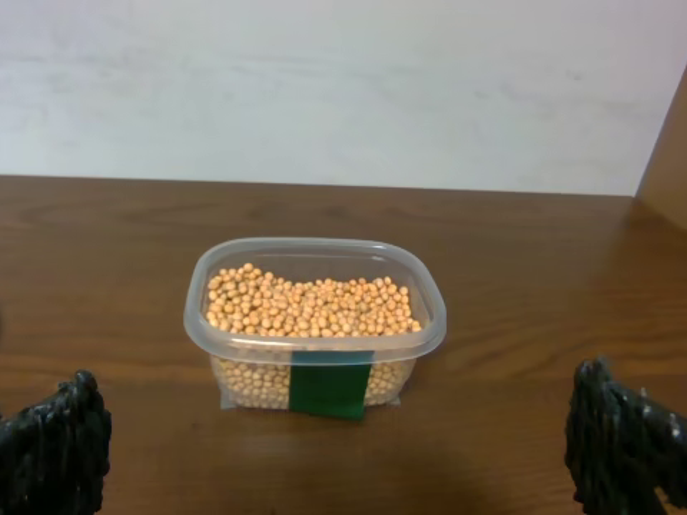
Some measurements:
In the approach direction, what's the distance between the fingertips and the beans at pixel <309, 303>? Around 18.8 centimetres
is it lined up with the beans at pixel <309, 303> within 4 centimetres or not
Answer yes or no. No
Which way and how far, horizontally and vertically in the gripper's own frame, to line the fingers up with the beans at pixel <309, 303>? Left by 1.3 centimetres; down by 8.2 centimetres
